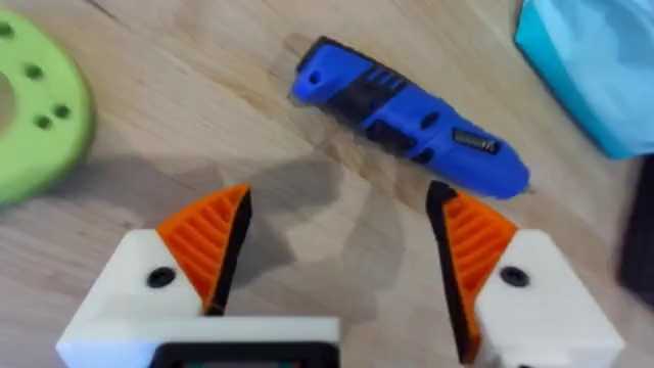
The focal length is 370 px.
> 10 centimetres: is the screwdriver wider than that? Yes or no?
no
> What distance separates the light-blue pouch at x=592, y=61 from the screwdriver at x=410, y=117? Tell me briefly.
21.8 centimetres or so.
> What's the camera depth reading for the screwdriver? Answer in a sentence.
The depth is 23.5 centimetres.
